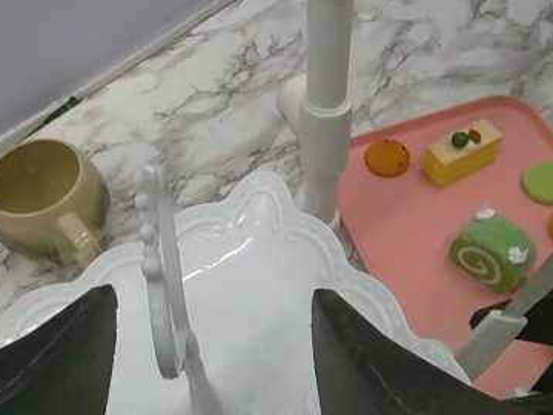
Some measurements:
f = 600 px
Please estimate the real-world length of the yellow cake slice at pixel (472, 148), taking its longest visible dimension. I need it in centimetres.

7cm

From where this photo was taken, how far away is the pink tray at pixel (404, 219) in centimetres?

53cm

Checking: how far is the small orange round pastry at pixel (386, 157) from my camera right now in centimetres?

57cm

